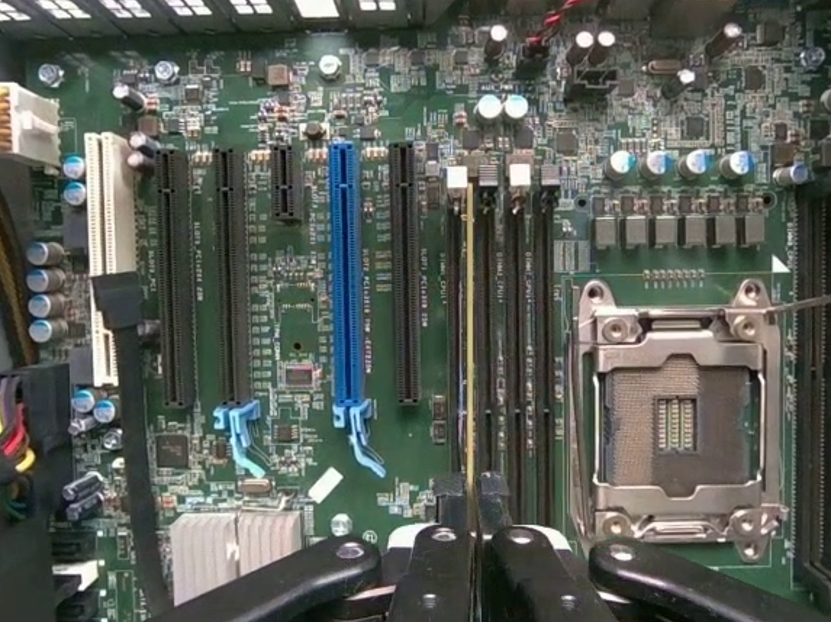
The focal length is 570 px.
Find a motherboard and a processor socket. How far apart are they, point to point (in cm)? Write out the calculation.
Motherboard: pixel (427, 255), depth: about 20.3 cm
Processor socket: pixel (679, 387), depth: about 20.1 cm
Difference in the image plane: about 10.1 cm
Depth difference = 20.3 - 20.1 = 0.2 cm
Distance = sqrt(difference in the image plane^2 + depth difference^2) = sqrt(10.1^2 + 0.2^2) = 10.1 cm
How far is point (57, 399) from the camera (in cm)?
19.7
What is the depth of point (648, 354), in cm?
19.8
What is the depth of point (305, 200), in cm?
20.3
